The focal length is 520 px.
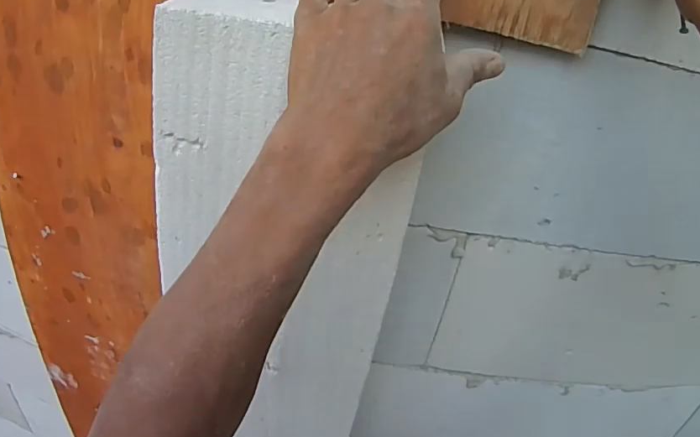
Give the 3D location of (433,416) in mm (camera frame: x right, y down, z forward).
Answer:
(111, 268, 652)

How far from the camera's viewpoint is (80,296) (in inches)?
24.54

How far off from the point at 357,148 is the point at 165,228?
230 mm

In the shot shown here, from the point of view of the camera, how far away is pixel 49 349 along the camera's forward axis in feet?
2.386

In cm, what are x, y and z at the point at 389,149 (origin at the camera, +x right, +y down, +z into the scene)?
(2.1, -3.6, 26.7)

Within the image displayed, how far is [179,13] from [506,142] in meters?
0.293

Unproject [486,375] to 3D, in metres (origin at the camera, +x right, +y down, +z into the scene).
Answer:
(0.165, 0.197, 0.601)

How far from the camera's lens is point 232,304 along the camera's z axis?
0.803 feet

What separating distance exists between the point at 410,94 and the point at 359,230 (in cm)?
14.4

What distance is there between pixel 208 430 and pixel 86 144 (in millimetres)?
365

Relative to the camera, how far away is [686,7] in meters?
0.265

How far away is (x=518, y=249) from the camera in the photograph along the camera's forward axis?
50.1 centimetres

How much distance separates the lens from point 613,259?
493 millimetres

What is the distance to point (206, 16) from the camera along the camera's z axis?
12.42 inches

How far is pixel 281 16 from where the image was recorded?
0.320 m

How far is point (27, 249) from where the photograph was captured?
60.7cm
